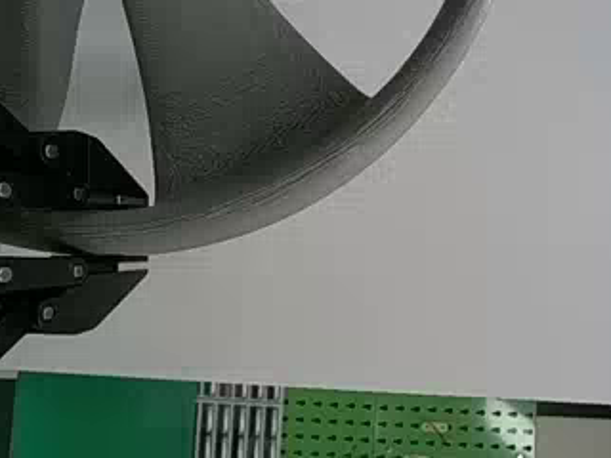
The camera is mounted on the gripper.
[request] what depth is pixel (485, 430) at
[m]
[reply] 1.218 meters
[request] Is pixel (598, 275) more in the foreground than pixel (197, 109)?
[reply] No
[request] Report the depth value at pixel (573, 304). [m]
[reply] 0.377 meters
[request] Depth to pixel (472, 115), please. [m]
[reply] 0.389 meters
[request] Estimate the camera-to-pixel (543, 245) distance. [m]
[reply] 0.380 meters
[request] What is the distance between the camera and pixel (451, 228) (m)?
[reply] 0.382 meters
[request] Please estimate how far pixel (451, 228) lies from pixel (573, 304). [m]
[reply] 0.135 meters
